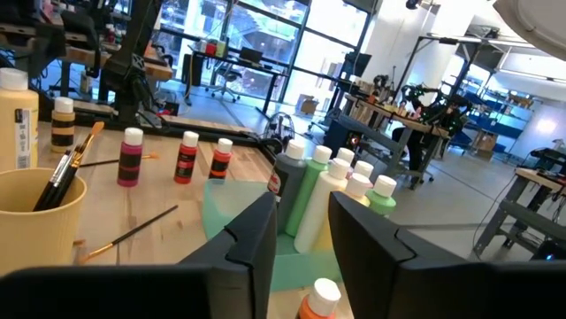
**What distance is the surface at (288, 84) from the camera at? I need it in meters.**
5.133 m

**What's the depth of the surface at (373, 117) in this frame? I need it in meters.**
3.622 m

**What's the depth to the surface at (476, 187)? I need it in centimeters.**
455.0 cm

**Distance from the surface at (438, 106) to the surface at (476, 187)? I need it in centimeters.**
206.6 cm

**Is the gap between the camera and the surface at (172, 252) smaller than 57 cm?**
yes

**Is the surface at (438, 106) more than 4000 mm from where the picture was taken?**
no

